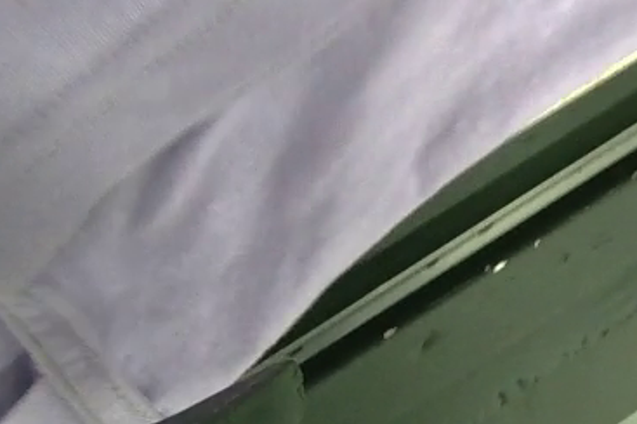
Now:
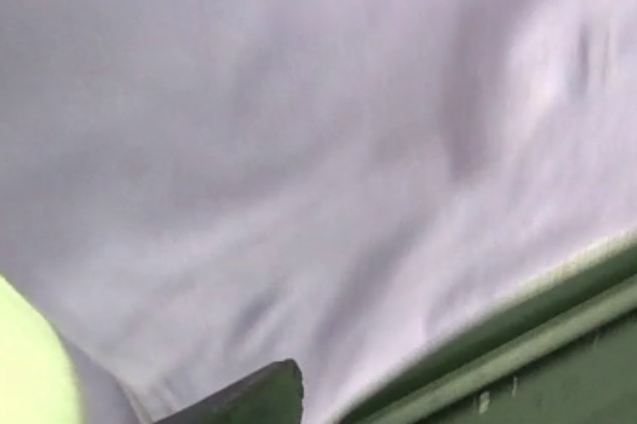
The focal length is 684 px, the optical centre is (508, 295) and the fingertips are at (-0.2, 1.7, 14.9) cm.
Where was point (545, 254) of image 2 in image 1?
[578, 53]
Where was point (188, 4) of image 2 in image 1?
out of view
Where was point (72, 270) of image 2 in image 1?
out of view
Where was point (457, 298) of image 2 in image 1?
[460, 124]
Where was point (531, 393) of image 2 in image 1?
[556, 249]
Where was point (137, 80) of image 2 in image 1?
out of view
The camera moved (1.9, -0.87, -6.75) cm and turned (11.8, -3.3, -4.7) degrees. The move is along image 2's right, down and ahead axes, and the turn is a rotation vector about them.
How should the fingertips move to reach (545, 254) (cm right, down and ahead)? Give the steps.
Match in image 1: (578, 53)
Lens distortion: small
Without the rotation = (578, 53) rotated by (-11.8, 3.3, 4.7) degrees = (627, 209)
Parallax in x = 627 − 545 = 82 px
Pixels from centre = 627 − 508 = 119 px
Depth = (focal length × move right − pixels from centre × move ahead) / parallax = (684 × 1.9 − 119 × (-6.75)) / 82 = (1299.6 − (-803.25)) / 82 = 2102.85 / 82 = 25.6 cm
Right of the camera = (x − centre x) × depth / focal length = (545 − 508) × 25.6 / 684 = 1.4 cm
Down from the camera = (y − centre y) × depth / focal length = (254 − 295) × 25.6 / 684 = -1.5 cm
From the fingertips = (right, down, depth) − fingertips = (1.4, -1.5, 25.6) − (-0.2, 1.7, 14.9) = (1.6, -3.2, 10.7) cm
Between the fingers? no
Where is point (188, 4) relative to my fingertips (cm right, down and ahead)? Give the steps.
Match in image 1: out of view, so can't triangulate
Estimated depth ≈ 17.2 cm
Right of the camera ≈ -8.2 cm
Down from the camera ≈ -7.4 cm
From the fingertips = (right, down, depth) − fingertips = (-8.2, -7.4, 17.2) − (-0.2, 1.7, 14.9) = (-8.0, -9.1, 2.3) cm
Between the fingers? no
